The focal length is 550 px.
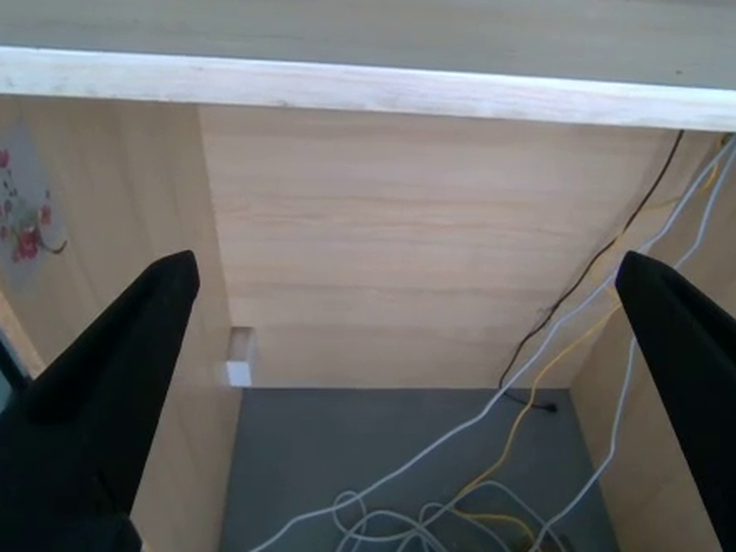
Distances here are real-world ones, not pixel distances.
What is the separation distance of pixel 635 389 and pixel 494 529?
1.275 ft

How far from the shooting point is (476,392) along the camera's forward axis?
1263mm

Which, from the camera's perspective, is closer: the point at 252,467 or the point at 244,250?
the point at 244,250

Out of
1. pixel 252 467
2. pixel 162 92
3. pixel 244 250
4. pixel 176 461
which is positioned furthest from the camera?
pixel 252 467

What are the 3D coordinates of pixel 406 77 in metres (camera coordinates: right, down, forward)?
(0.014, -0.076, 0.209)

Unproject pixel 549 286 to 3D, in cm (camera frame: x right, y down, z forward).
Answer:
(35.0, 2.0, 105.1)

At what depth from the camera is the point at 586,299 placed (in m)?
1.07

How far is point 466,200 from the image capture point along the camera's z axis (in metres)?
0.90

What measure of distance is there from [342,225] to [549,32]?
70.3 cm

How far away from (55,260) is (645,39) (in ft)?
1.22

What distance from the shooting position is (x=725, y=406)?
91mm

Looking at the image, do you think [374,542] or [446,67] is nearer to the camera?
[446,67]

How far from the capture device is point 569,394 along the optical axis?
1277 mm

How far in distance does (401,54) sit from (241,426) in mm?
1099

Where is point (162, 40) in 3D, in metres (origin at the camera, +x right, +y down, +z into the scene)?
(-0.077, -0.088, 0.206)

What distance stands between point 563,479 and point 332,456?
0.49m

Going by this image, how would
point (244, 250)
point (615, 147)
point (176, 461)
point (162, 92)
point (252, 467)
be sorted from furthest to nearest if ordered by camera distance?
point (252, 467) > point (244, 250) > point (615, 147) > point (176, 461) > point (162, 92)

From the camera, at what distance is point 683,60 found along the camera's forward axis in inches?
9.29

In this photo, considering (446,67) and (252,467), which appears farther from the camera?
(252,467)

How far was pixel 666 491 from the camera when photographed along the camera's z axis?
0.93m

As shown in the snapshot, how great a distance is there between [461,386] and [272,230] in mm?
621

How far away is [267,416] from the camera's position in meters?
1.21

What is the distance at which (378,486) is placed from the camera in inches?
43.89
